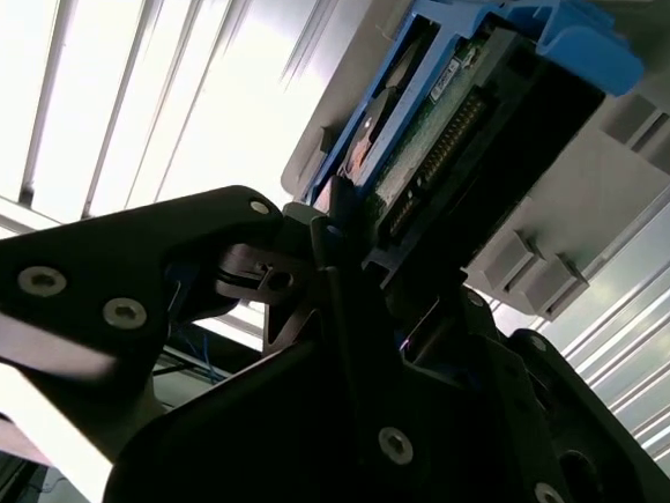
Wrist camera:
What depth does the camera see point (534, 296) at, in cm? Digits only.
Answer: 30.5
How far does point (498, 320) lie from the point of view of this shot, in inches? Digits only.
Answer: 13.3
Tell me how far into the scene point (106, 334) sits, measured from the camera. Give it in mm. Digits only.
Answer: 66
